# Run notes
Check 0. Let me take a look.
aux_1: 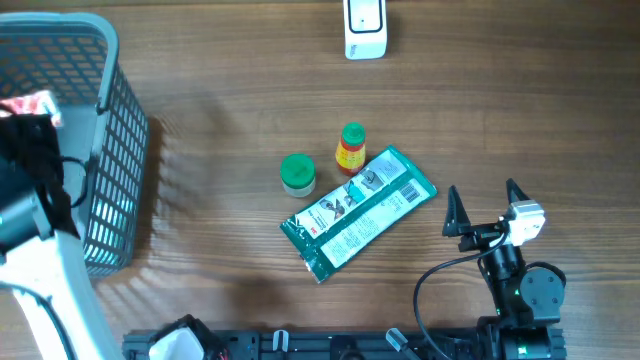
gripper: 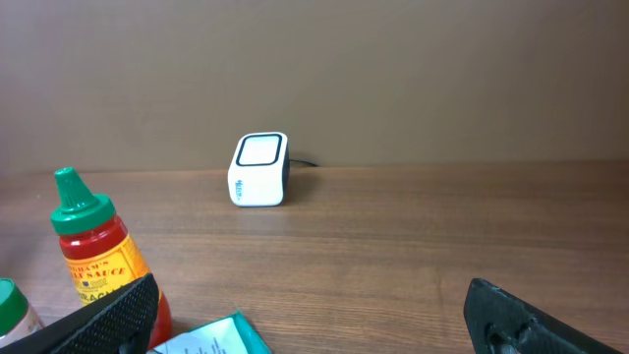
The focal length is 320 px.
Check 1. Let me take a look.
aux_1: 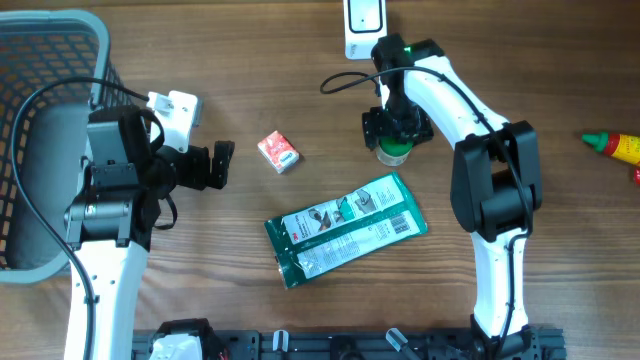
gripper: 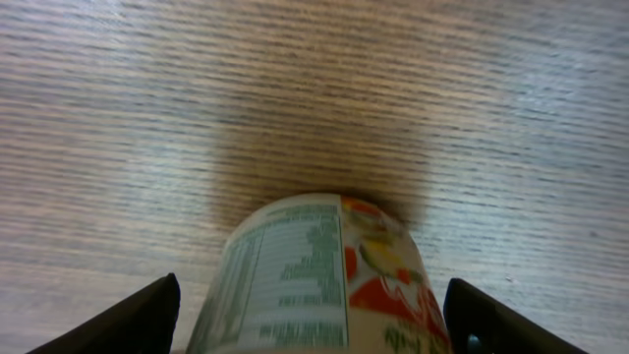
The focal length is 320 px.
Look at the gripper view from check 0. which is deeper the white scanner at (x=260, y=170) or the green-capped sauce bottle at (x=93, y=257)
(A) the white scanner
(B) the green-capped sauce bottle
(A)

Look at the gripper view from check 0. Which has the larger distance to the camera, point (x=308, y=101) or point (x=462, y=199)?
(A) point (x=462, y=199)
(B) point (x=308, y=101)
(B)

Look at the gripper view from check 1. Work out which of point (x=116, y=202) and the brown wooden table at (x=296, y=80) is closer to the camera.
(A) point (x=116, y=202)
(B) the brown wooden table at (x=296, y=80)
(B)

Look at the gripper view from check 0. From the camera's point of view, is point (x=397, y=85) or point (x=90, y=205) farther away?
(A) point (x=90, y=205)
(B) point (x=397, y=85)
(B)

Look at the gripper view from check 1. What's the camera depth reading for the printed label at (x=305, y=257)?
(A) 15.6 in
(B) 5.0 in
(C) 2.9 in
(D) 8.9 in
(C)

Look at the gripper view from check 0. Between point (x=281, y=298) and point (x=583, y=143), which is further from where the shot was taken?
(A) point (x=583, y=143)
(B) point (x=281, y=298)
(A)

